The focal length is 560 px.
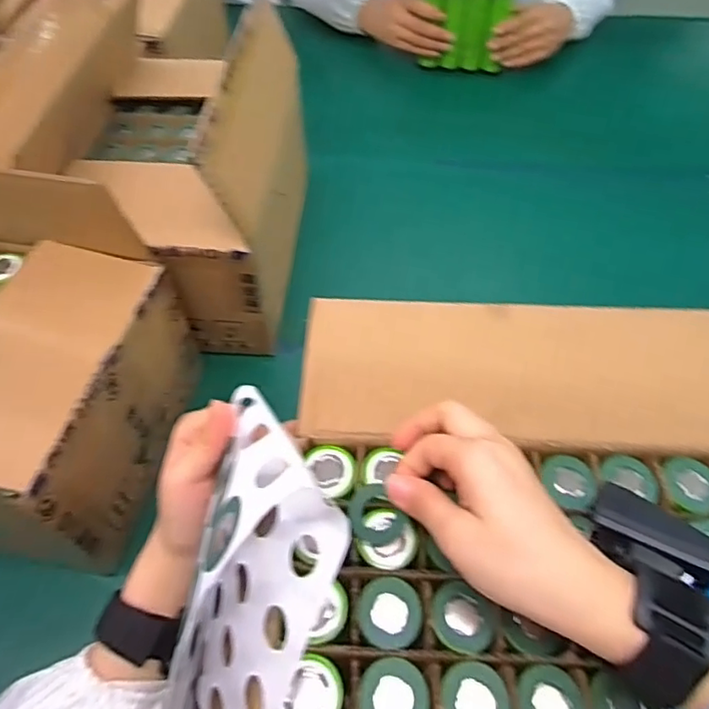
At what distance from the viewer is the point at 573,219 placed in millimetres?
764

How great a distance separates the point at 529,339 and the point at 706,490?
0.13m

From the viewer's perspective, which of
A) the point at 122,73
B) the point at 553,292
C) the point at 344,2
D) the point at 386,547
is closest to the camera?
the point at 386,547

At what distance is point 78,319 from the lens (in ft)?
1.55

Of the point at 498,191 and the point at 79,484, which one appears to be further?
the point at 498,191

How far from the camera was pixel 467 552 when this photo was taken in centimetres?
27.7

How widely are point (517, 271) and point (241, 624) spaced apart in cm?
60.1

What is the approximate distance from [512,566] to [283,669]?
0.11 metres

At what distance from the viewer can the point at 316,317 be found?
389 mm

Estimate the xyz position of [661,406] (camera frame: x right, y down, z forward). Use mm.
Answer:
(198, 31, 364)

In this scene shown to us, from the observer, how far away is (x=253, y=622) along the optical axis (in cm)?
29.7

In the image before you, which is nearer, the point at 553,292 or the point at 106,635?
the point at 106,635

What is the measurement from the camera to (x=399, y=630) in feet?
1.02

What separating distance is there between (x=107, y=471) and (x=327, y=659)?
8.51 inches

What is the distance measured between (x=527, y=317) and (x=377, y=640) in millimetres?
214

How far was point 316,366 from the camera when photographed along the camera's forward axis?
38.2 centimetres

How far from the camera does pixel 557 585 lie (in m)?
0.26

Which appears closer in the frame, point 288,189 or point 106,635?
point 106,635

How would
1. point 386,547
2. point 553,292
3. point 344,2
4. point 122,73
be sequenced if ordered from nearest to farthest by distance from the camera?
1. point 386,547
2. point 122,73
3. point 553,292
4. point 344,2

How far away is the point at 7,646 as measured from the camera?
2.029 feet

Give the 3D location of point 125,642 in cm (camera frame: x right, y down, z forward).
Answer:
(-12.8, 15.9, 35.5)

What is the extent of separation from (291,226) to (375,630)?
17.02 inches

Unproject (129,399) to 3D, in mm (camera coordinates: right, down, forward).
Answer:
(-166, 29, 437)
